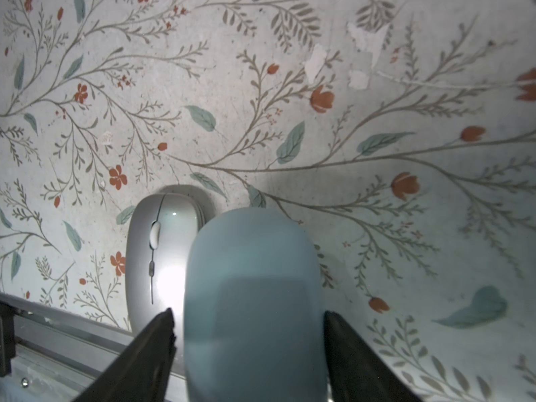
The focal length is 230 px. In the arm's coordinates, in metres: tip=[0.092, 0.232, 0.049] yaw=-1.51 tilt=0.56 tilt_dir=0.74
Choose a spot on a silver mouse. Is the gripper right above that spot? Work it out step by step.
Silver mouse: at (167, 220)
Going straight down, the gripper lands at: (277, 286)
Error right in the image ~ -0.063 m
Error up in the image ~ 0.036 m
Image right, in the arm's axes = (cos(yaw), sin(yaw)) = (cos(-1.51), sin(-1.51)) = (0.061, -0.998)
Image up, in the arm's axes = (-sin(yaw), cos(yaw)) = (0.998, 0.061)
Move = error right * image right + error up * image up = -0.063 * (0.061, -0.998) + 0.036 * (0.998, 0.061) = (0.032, 0.065) m
Target = tip + move = (0.092, 0.232) + (0.032, 0.065) = (0.124, 0.297) m
Distance to move = sqrt(0.032**2 + 0.065**2) = 0.072 m
Lined up (within 0.02 m)? 0.072 >= 0.02, so no
